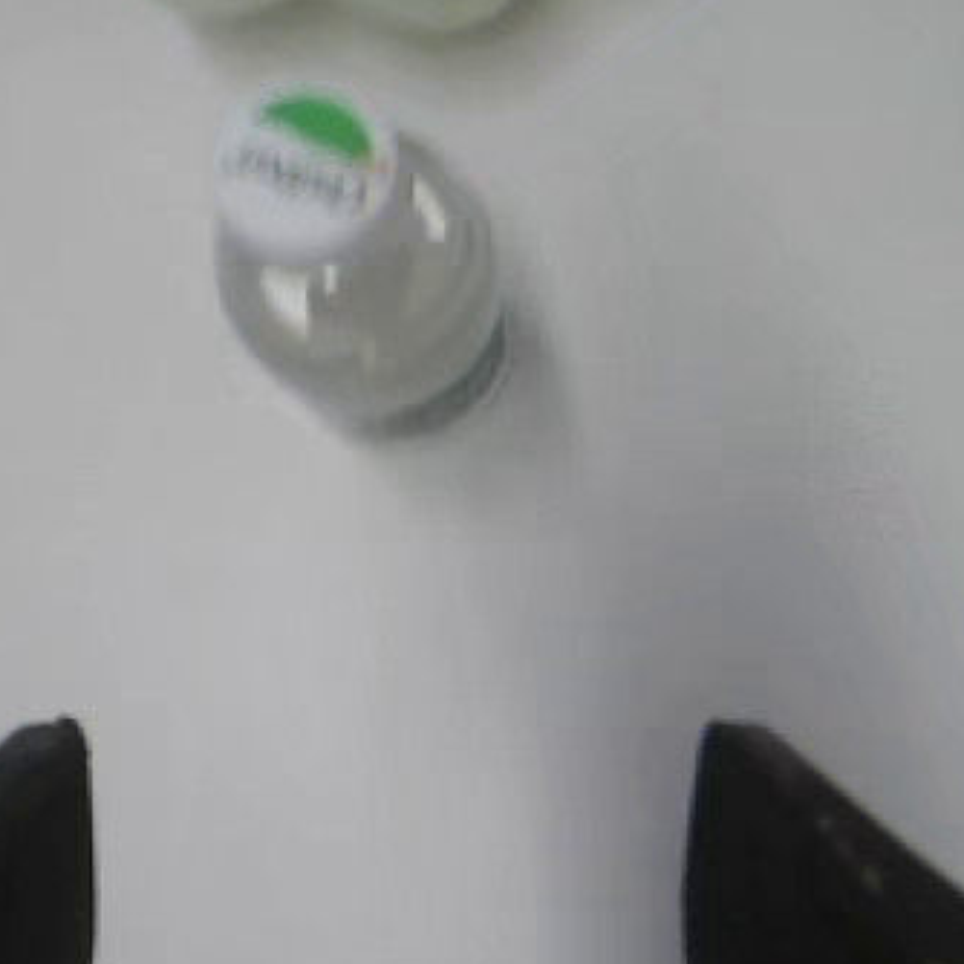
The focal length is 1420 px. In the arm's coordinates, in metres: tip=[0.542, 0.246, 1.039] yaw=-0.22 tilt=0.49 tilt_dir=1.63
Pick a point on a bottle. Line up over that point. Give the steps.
Bottle: pixel (356, 252)
Where the gripper would land: (508, 680)
Offset right in the picture ~ -0.017 m
Offset up in the picture ~ 0.077 m
Picture right, in the arm's axes = (cos(yaw), sin(yaw)) = (cos(-0.22), sin(-0.22)) = (0.976, -0.218)
Picture up, in the arm's axes = (-sin(yaw), cos(yaw)) = (0.218, 0.976)
Move = offset right * picture right + offset up * picture up = -0.017 * (0.976, -0.218) + 0.077 * (0.218, 0.976) = (0.000, 0.079) m
Goal = tip + move = (0.542, 0.246) + (0.000, 0.079) = (0.542, 0.325) m
Length of the move = sqrt(0.000**2 + 0.079**2) = 0.079 m
Lined up before moving (within 0.02 m)? 0.079 >= 0.02, so no
